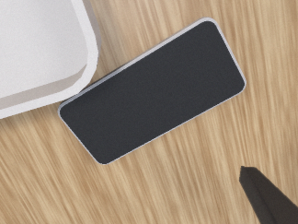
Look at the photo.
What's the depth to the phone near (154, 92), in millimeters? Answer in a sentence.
The estimated depth of the phone near (154, 92) from the camera is 256 millimeters.
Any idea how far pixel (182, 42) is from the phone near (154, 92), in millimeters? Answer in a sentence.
In the real scene, pixel (182, 42) and the phone near (154, 92) are separated by 45 millimeters, point to point.
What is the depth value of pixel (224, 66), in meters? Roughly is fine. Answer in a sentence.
The z-distance from the camera to pixel (224, 66) is 0.25 meters.
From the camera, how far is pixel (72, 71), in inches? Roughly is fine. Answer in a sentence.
From the lens, pixel (72, 71) is about 10 inches away.
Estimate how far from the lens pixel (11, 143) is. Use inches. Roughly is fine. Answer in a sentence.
Seen from the camera, pixel (11, 143) lies at a depth of 11 inches.
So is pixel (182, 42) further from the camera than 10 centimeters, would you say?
yes
